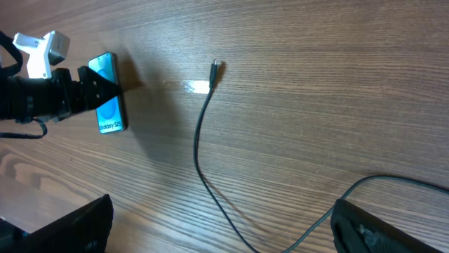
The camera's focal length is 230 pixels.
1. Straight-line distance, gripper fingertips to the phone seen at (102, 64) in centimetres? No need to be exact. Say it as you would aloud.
forty-two centimetres
